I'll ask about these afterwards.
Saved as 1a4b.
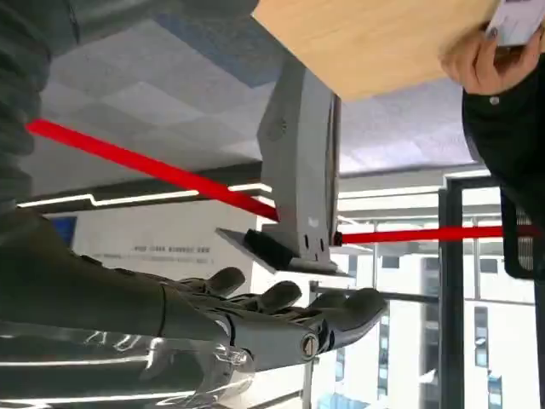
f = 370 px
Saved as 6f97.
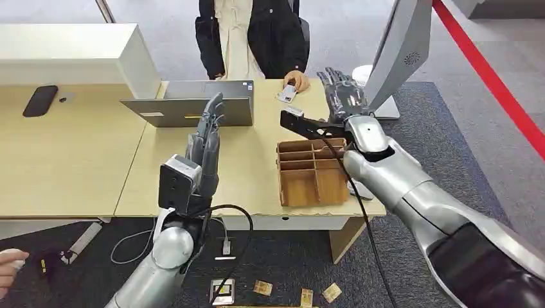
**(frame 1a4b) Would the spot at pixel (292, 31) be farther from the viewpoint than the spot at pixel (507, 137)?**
No.

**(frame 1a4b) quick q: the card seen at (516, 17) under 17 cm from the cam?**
No.

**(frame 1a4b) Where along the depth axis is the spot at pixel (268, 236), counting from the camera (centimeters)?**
130.7 cm.

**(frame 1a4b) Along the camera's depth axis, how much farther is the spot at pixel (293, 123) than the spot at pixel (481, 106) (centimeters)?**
81.1 cm.

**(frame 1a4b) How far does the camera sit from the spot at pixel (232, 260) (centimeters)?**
339.6 cm.

